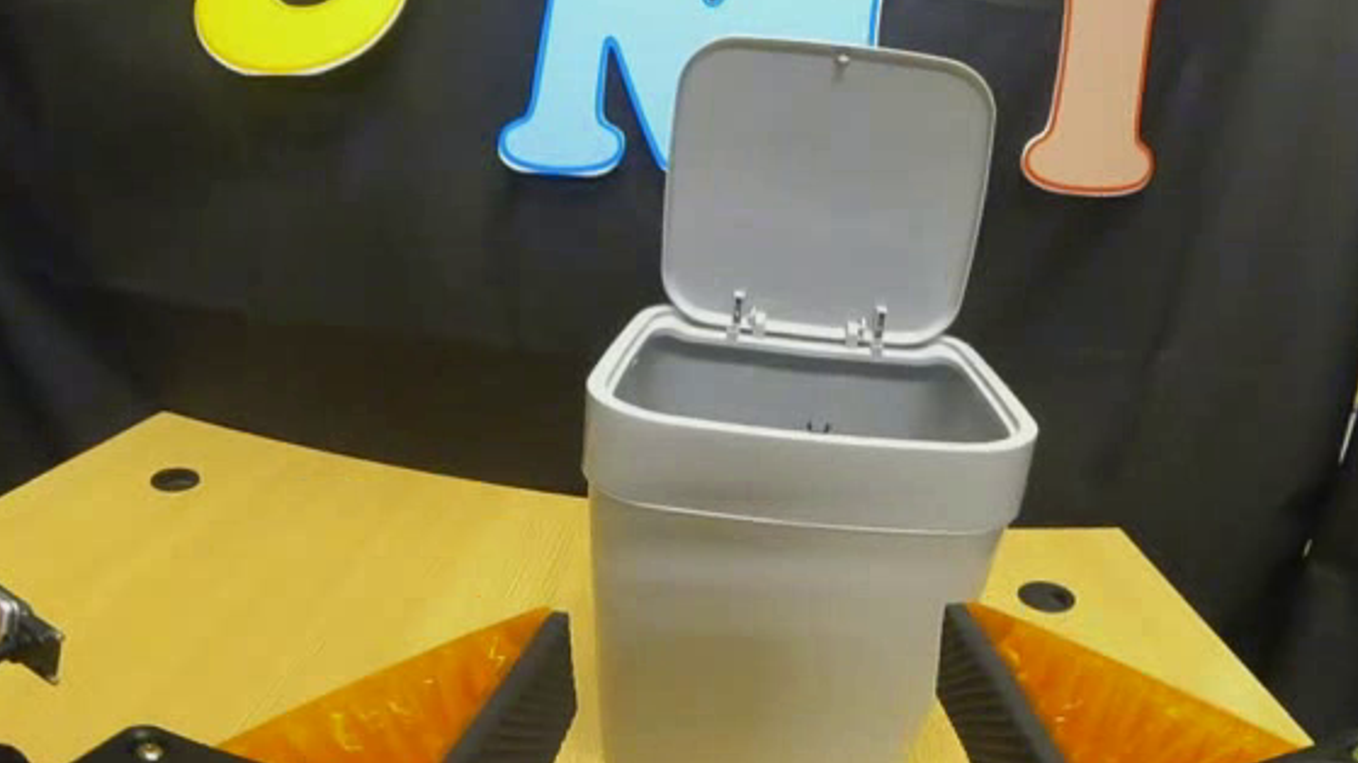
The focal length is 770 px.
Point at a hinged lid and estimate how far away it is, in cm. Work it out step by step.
Location: (822, 183)
Edge pixels: (666, 176), (983, 208)
Span in pixels = √((983 − 666)² + (208 − 176)²) = 319 px
Physical span ≈ 18.6 cm
Distance = focal length × physical span / span in pixels = 770 × 18.6 / 319 = 44.9 cm
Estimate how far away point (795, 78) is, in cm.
41.3
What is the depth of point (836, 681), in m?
0.319
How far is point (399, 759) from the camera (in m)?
0.082
